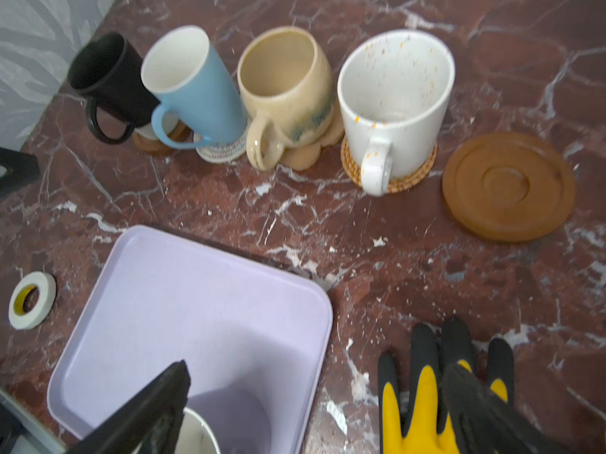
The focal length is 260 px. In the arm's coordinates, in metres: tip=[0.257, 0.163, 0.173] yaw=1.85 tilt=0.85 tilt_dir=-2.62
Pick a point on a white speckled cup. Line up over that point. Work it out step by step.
White speckled cup: pixel (395, 105)
Where the gripper would land: (356, 346)
Offset right in the picture ≈ 0.061 m
Offset up in the picture ≈ 0.230 m
Picture right, in the arm's axes = (cos(yaw), sin(yaw)) = (cos(1.85), sin(1.85)) = (-0.276, 0.961)
Picture up, in the arm's axes = (-sin(yaw), cos(yaw)) = (-0.961, -0.276)
Move = offset right × picture right + offset up × picture up = 0.061 × (-0.276, 0.961) + 0.230 × (-0.961, -0.276) = (-0.238, -0.005) m
Goal = tip + move = (0.257, 0.163) + (-0.238, -0.005) = (0.019, 0.158) m
Distance to move = √((-0.238)² + (-0.005)²) = 0.238 m
Lined up already (within 0.02 m)? 0.238 ≥ 0.02, so no
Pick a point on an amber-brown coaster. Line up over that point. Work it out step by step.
Amber-brown coaster: pixel (510, 184)
Where the gripper would land: (356, 346)
Offset right in the picture ≈ 0.158 m
Offset up in the picture ≈ 0.138 m
Picture right, in the arm's axes = (cos(yaw), sin(yaw)) = (cos(1.85), sin(1.85)) = (-0.276, 0.961)
Picture up, in the arm's axes = (-sin(yaw), cos(yaw)) = (-0.961, -0.276)
Move = offset right × picture right + offset up × picture up = 0.158 × (-0.276, 0.961) + 0.138 × (-0.961, -0.276) = (-0.176, 0.114) m
Goal = tip + move = (0.257, 0.163) + (-0.176, 0.114) = (0.081, 0.277) m
Distance to move = √((-0.176)² + 0.114²) = 0.210 m
Lined up already (within 0.02 m)? 0.210 ≥ 0.02, so no
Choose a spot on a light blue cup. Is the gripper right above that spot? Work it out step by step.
Light blue cup: pixel (193, 85)
Where the gripper would land: (356, 346)
Offset right in the picture ≈ -0.140 m
Offset up in the picture ≈ 0.237 m
Picture right, in the arm's axes = (cos(yaw), sin(yaw)) = (cos(1.85), sin(1.85)) = (-0.276, 0.961)
Picture up, in the arm's axes = (-sin(yaw), cos(yaw)) = (-0.961, -0.276)
Move = offset right × picture right + offset up × picture up = -0.140 × (-0.276, 0.961) + 0.237 × (-0.961, -0.276) = (-0.189, -0.200) m
Goal = tip + move = (0.257, 0.163) + (-0.189, -0.200) = (0.068, -0.037) m
Distance to move = √((-0.189)² + (-0.200)²) = 0.275 m
Lined up (within 0.02 m)? 0.275 ≥ 0.02, so no
